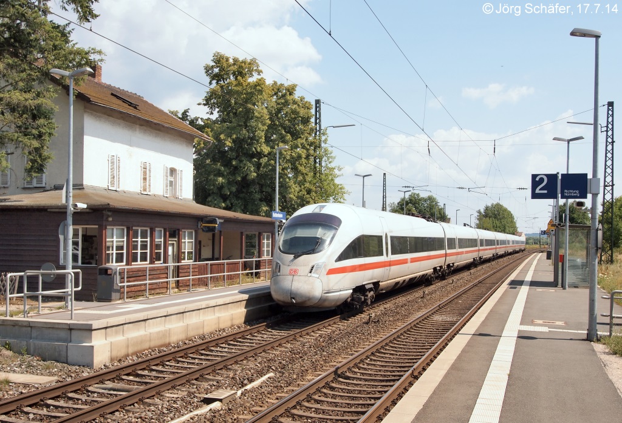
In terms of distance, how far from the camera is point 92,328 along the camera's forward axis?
31.8 feet

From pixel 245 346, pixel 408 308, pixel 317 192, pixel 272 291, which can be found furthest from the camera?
pixel 317 192

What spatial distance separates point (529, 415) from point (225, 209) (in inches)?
1182

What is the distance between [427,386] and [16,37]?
664 inches

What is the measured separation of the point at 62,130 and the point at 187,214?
19.5 feet

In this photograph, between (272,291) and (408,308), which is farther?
(408,308)

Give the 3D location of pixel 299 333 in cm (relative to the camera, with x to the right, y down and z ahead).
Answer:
(-27, 277, 1262)

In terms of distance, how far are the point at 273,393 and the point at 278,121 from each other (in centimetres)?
2849

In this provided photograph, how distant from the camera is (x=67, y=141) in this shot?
69.5 feet

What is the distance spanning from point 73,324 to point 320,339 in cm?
504

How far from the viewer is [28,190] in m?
22.0

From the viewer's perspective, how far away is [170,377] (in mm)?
8703

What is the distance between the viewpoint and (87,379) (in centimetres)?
852

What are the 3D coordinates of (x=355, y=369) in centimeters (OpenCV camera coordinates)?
(75, 267, 941)

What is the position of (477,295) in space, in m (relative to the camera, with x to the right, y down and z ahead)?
(6.06, 3.07, 20.19)

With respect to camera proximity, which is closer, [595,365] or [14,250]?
[595,365]

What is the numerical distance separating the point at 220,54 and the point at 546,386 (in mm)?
33901

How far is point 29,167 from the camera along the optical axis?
1823 centimetres

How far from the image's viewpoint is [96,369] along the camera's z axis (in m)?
9.49

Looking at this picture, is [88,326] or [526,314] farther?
[526,314]

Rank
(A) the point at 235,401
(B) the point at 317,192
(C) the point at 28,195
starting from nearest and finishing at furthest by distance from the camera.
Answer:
(A) the point at 235,401 → (C) the point at 28,195 → (B) the point at 317,192

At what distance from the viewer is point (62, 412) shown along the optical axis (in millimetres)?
7285

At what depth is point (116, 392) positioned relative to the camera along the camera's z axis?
8.10 m
